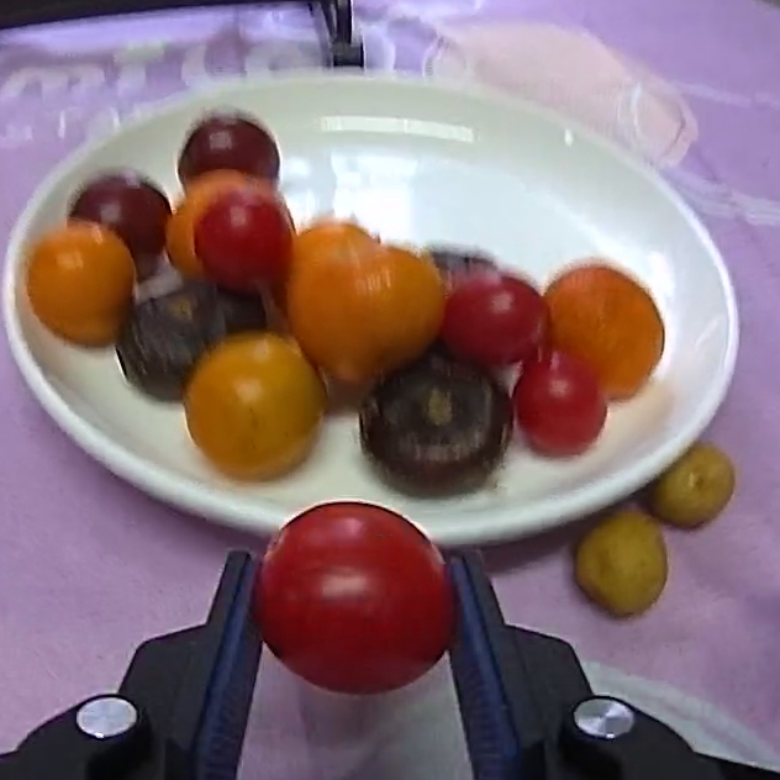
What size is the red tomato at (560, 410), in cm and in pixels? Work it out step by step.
True size ≈ 2.9 cm
Edge pixels: (560, 353), (560, 456)
Apparent size = 456 − 353 = 103 px
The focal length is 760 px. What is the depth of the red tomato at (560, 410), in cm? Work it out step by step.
Distance from the camera = focal length × true size / apparent size = 760 × 2.9 / 103 = 21.4 cm
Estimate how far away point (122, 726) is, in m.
0.076
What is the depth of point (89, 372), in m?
0.226
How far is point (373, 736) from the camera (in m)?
0.172
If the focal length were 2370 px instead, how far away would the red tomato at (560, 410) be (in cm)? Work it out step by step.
Distance from the camera = focal length × true size / apparent size = 2370 × 2.9 / 103 = 66.7 cm
